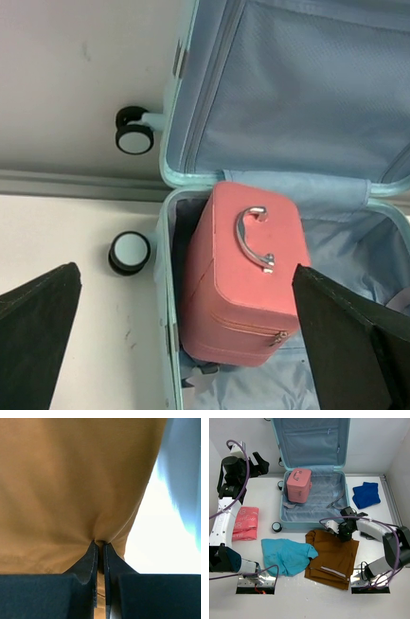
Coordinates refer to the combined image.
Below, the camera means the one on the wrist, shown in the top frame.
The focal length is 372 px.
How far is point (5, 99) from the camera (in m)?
0.489
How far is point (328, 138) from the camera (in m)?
0.505
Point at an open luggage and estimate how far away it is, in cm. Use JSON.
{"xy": [322, 95], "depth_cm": 43.8}
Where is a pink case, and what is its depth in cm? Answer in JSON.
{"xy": [246, 284], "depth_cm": 39.0}
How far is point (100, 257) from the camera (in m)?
0.538
